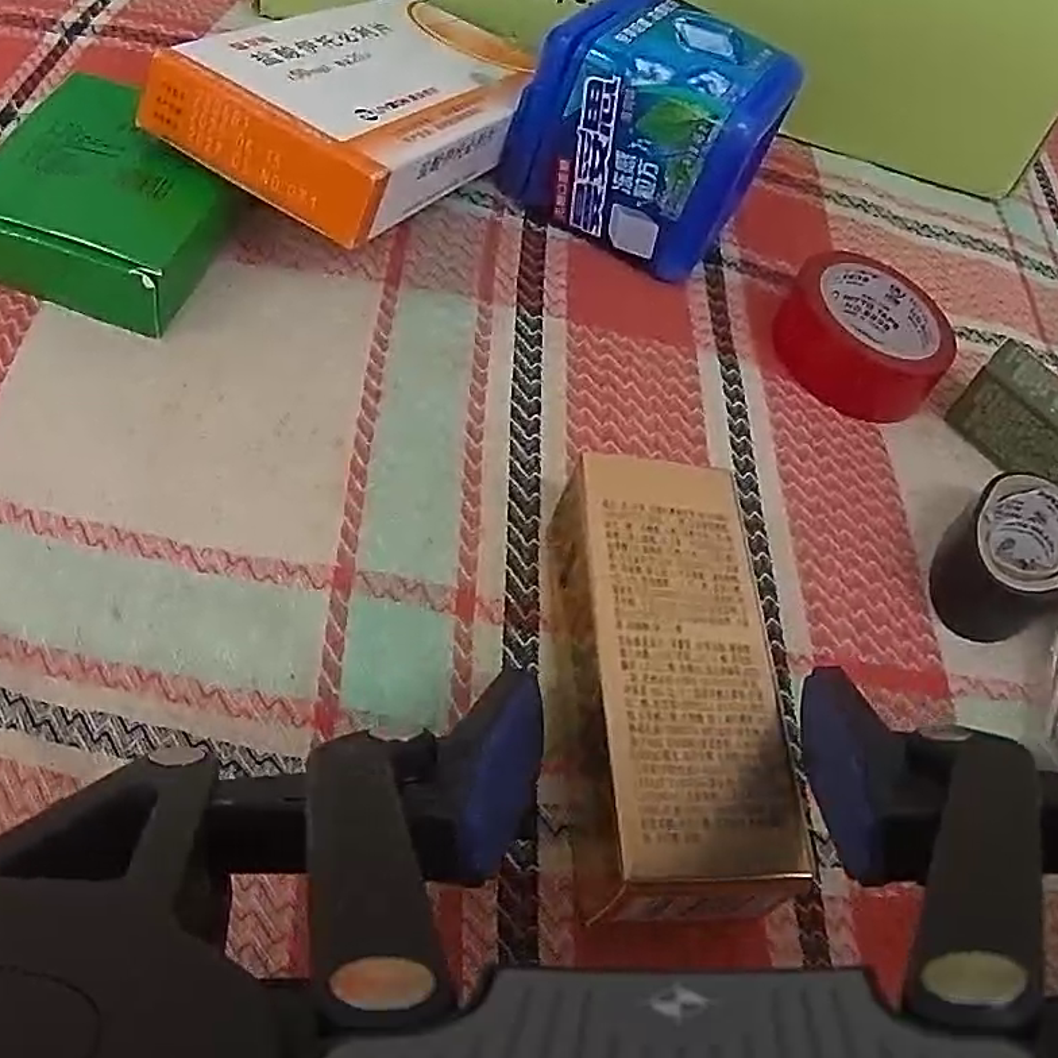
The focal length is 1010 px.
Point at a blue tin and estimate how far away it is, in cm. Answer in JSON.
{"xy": [648, 115], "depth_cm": 22.9}
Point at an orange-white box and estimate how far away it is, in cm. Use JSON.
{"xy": [355, 115], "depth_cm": 20.2}
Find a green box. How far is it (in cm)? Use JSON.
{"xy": [941, 29], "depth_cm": 29.9}
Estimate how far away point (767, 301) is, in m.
0.271
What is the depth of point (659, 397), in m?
0.230
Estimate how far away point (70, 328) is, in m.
0.187
